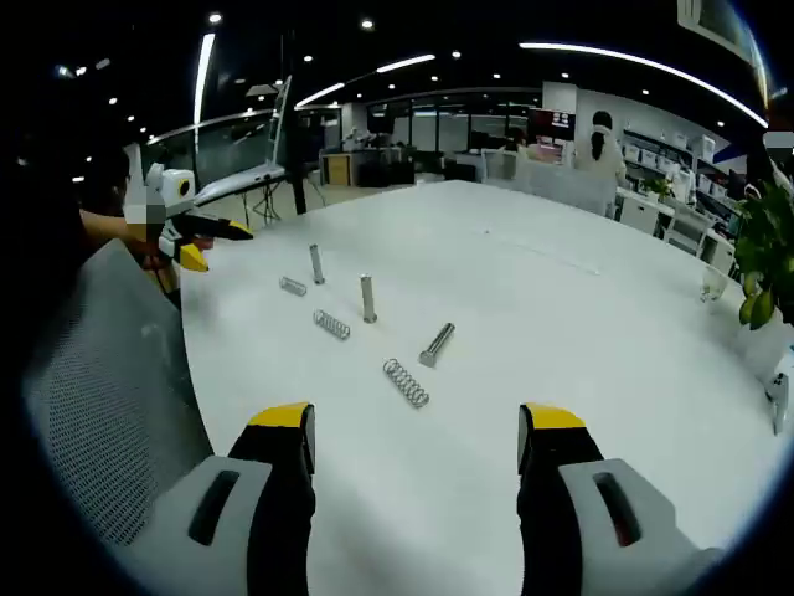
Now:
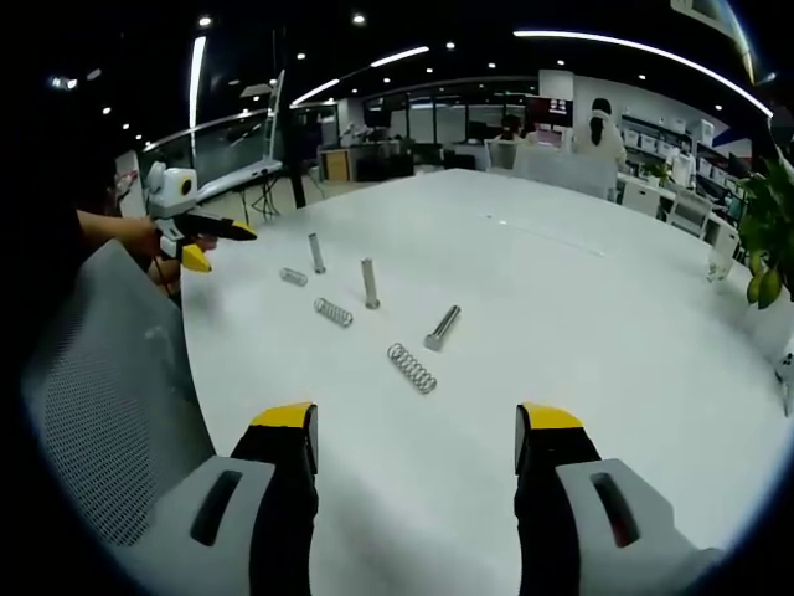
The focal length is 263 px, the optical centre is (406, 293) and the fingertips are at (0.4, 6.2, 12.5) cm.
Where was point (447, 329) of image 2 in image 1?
[441, 346]
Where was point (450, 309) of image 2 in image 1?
[445, 327]
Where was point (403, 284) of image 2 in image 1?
[401, 296]
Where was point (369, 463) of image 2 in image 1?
[365, 476]
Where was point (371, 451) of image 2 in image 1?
[367, 463]
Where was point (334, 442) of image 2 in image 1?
[331, 455]
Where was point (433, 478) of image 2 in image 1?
[425, 490]
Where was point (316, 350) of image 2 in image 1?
[314, 362]
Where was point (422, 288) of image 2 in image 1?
[419, 300]
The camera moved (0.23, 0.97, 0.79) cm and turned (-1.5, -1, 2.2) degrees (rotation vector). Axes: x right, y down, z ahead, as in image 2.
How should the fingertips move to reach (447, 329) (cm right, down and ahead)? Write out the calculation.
Same point in image 1: (441, 346)
Lens distortion: small
With the camera's turn undone = (441, 346) rotated by (1.5, 1, -2.2) degrees = (447, 338)
Shift in y = 338 - 329 = 9 px, too small to triangulate
Depth by eye: about 25.8 cm
Right of the camera = (x - centre x) * depth / focal length = (447 - 406) * 25.8 / 263 = 4.0 cm
Down from the camera = (y - centre y) * depth / focal length = (329 - 293) * 25.8 / 263 = 3.5 cm
Offset = (right, down, depth) - fingertips = (4.0, 3.5, 25.8) - (0.4, 6.2, 12.5) = (3.6, -2.7, 13.3) cm
Would the fingertips close on that exact spot? no
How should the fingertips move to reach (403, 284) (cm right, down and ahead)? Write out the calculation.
Same point in image 1: (401, 296)
Lens distortion: small
With the camera's turn undone = (401, 296) rotated by (1.5, 1, -2.2) degrees = (406, 289)
Shift in y = 289 - 284 = 5 px, too small to triangulate
Depth by eye: about 33.5 cm
Right of the camera = (x - centre x) * depth / focal length = (403 - 406) * 33.5 / 263 = -0.4 cm
Down from the camera = (y - centre y) * depth / focal length = (284 - 293) * 33.5 / 263 = -1.1 cm
Offset = (right, down, depth) - fingertips = (-0.4, -1.1, 33.5) - (0.4, 6.2, 12.5) = (-0.8, -7.3, 21.0) cm
Would the fingertips close on that exact spot? no
